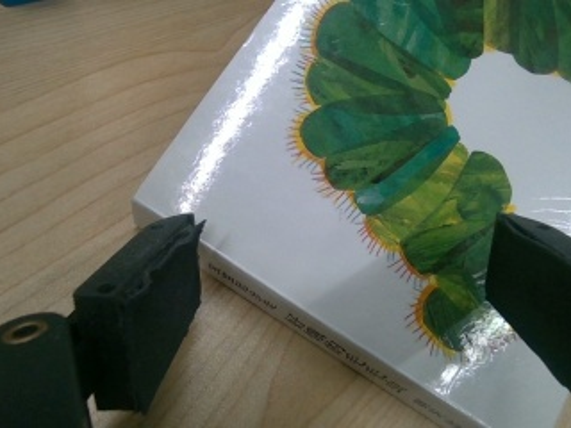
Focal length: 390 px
Between pixel (x=118, y=343) and pixel (x=227, y=177), the one that comes first in depth is pixel (x=118, y=343).
Between pixel (x=182, y=25) and pixel (x=118, y=214), the greater distance from the camera belongs to pixel (x=182, y=25).
Along the camera's viewing axis, pixel (x=364, y=84) is 13cm out.
